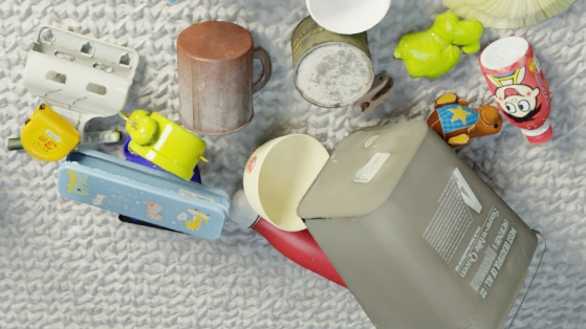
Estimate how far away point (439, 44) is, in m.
1.08
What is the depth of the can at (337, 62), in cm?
109.6
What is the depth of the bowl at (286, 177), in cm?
119.5
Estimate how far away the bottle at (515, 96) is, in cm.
112.3
